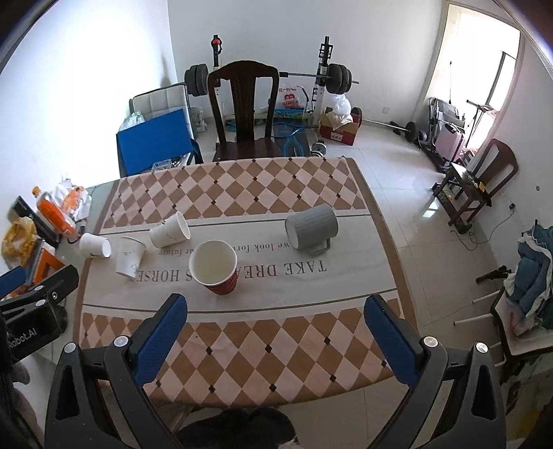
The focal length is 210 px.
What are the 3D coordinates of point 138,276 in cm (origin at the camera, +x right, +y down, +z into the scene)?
(-34.8, 10.7, 45.8)

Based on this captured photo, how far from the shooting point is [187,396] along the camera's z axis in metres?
0.316

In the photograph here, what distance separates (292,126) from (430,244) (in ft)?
5.347

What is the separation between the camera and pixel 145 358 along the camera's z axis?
6.5cm

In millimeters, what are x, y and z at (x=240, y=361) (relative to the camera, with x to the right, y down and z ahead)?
(-68, 256, 371)

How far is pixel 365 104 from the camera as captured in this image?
2.154m

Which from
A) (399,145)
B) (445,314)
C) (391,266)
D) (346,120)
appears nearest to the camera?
(391,266)

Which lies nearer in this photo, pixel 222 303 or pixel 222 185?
pixel 222 303

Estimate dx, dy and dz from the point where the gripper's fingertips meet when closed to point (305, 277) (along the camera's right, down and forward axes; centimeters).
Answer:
(6.9, 6.2, 34.8)

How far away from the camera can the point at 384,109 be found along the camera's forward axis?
2.191 m

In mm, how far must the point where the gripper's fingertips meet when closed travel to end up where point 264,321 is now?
326

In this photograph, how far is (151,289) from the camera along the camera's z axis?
0.441 m

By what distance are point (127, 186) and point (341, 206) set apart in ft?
2.427

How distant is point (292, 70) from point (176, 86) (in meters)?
1.398

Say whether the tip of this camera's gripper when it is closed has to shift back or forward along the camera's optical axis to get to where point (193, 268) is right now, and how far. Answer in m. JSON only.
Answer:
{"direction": "forward", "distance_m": 0.241}

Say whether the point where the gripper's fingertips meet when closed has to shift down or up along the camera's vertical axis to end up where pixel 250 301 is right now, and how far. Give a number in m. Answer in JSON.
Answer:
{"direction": "down", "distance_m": 0.109}

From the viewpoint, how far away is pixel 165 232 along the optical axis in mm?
464

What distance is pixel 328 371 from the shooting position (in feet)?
1.182

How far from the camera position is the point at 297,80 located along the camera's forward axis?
1.862 metres

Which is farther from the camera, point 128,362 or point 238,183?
point 238,183

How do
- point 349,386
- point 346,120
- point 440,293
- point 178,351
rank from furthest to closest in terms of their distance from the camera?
point 346,120 → point 440,293 → point 178,351 → point 349,386

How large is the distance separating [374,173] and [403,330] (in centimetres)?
205.7

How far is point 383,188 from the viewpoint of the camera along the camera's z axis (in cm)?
171.2

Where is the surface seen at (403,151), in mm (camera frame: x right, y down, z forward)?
(1597, -1029, 2134)

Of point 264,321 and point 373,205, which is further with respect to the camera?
point 373,205

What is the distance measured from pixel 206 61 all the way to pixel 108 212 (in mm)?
2037

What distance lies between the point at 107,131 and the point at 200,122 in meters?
1.478
